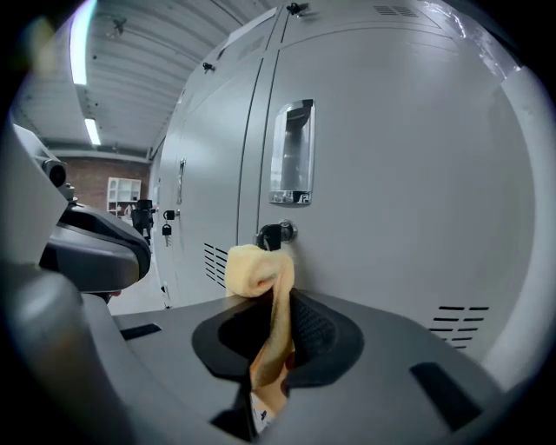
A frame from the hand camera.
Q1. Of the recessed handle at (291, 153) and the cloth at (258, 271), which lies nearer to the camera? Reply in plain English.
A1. The closer one is the cloth.

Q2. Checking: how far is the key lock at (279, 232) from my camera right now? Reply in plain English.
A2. Approximately 4.3 inches.

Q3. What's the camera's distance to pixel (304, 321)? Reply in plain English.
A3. I'd say 3.0 inches.

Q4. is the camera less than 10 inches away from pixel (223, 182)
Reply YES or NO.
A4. YES

